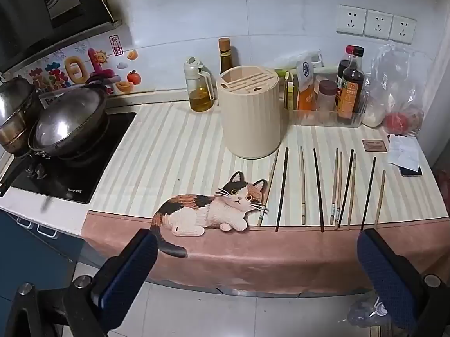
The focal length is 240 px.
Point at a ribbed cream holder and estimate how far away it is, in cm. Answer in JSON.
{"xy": [251, 113], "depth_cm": 53.0}
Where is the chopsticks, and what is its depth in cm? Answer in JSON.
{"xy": [319, 192], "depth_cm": 56.0}
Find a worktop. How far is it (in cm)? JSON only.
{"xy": [177, 149], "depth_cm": 67.8}
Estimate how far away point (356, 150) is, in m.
0.640
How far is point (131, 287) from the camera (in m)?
0.077
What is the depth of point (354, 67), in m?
0.600
